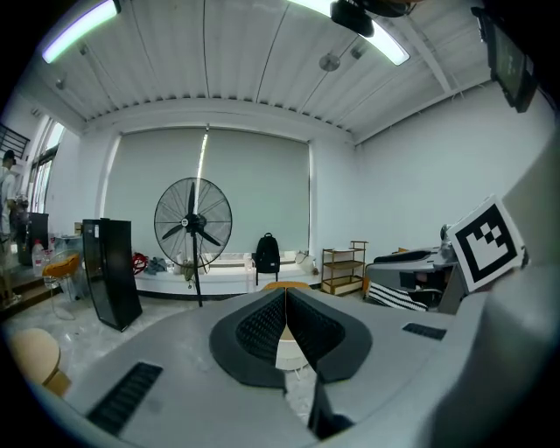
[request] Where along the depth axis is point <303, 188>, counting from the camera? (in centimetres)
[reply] 200.9 cm
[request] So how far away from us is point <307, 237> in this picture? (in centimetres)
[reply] 202.9 cm
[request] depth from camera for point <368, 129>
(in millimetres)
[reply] 1743 mm
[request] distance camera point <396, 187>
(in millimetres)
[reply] 1568 mm
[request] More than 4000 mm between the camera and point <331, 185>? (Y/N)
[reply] N
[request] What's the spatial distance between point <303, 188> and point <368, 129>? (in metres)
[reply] 1.607 m
